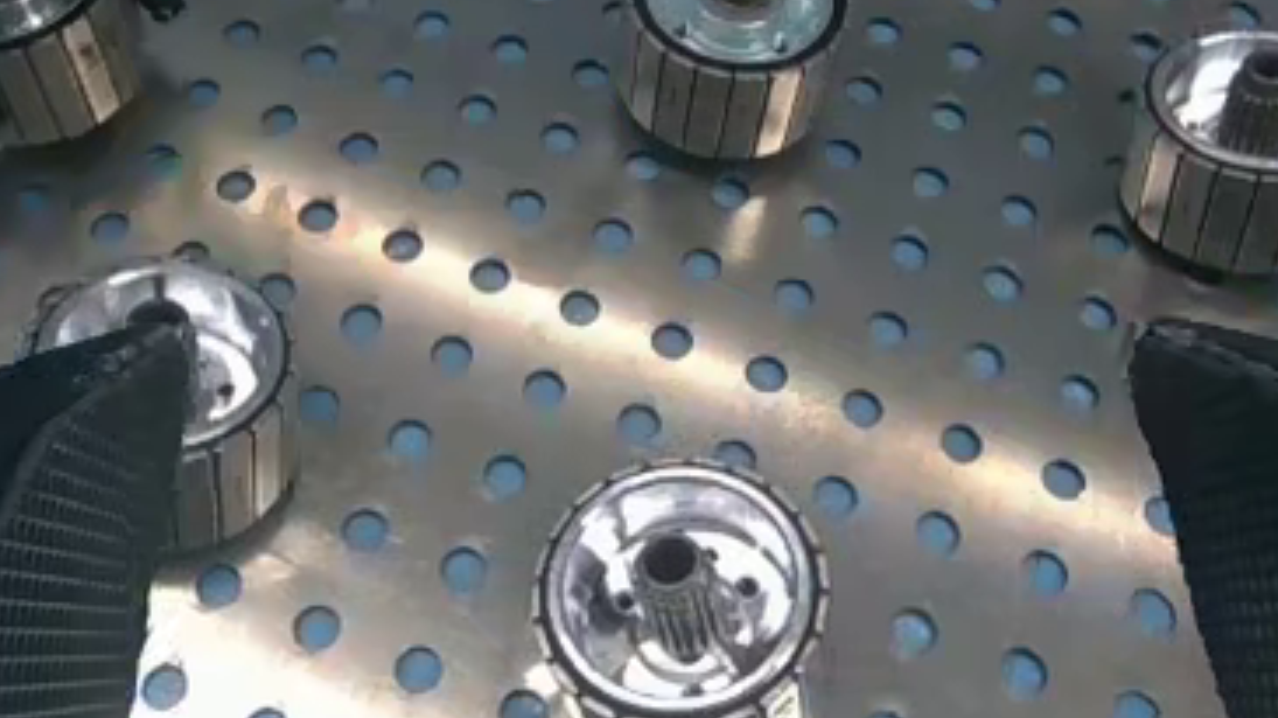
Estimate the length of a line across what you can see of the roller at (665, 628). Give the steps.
Physical span ≈ 3.7 cm
Edges: (537, 628), (821, 628)
Span in pixels = 821 - 537 = 284 px
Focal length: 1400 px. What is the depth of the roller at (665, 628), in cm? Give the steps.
Distance = focal length · physical span / span in pixels = 1400 · 3.7 / 284 = 18.2 cm
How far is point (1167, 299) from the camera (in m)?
0.24
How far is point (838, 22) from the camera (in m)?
0.24
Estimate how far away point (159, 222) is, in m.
0.24
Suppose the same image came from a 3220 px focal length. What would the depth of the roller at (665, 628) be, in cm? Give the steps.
Distance = focal length · physical span / span in pixels = 3220 · 3.7 / 284 = 42.0 cm
